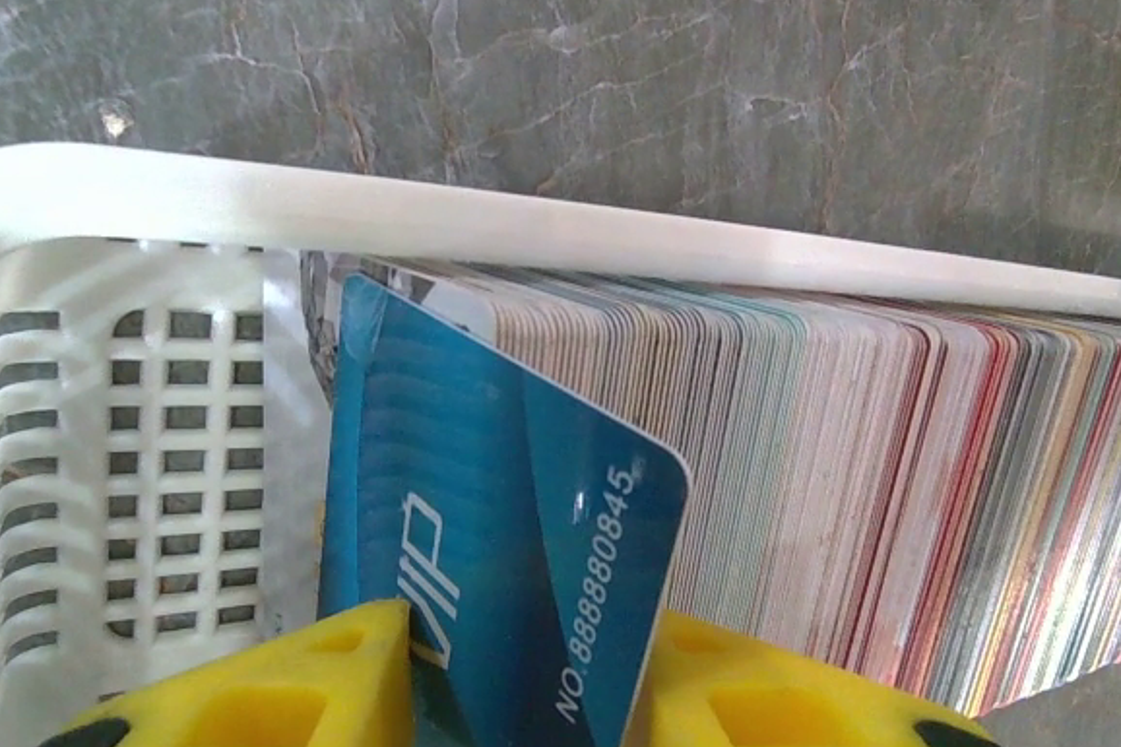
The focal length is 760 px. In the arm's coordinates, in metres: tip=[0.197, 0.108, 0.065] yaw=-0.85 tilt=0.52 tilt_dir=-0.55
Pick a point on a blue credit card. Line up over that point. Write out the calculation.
Blue credit card: pixel (512, 534)
Where the gripper would land: (522, 639)
Offset right in the picture ≈ -0.007 m
Offset up in the picture ≈ 0.022 m
Picture right, in the arm's axes = (cos(yaw), sin(yaw)) = (cos(-0.85), sin(-0.85)) = (0.660, -0.751)
Picture up, in the arm's axes = (-sin(yaw), cos(yaw)) = (0.751, 0.660)
Move = offset right × picture right + offset up × picture up = -0.007 × (0.660, -0.751) + 0.022 × (0.751, 0.660) = (0.012, 0.020) m
New position = tip + move = (0.197, 0.108) + (0.012, 0.020) = (0.209, 0.128) m
Distance to move = √(0.012² + 0.020²) = 0.023 m
Lined up before moving (within 0.02 m)? 0.023 ≥ 0.02, so no
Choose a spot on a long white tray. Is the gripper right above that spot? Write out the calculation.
Long white tray: pixel (144, 206)
Where the gripper would land: (522, 639)
Offset right in the picture ≈ -0.035 m
Offset up in the picture ≈ 0.054 m
Picture right, in the arm's axes = (cos(yaw), sin(yaw)) = (cos(-0.85), sin(-0.85)) = (0.660, -0.751)
Picture up, in the arm's axes = (-sin(yaw), cos(yaw)) = (0.751, 0.660)
Move = offset right × picture right + offset up × picture up = -0.035 × (0.660, -0.751) + 0.054 × (0.751, 0.660) = (0.017, 0.062) m
New position = tip + move = (0.197, 0.108) + (0.017, 0.062) = (0.214, 0.170) m
Distance to move = √(0.017² + 0.062²) = 0.064 m
Lined up (within 0.02 m)? 0.064 ≥ 0.02, so no
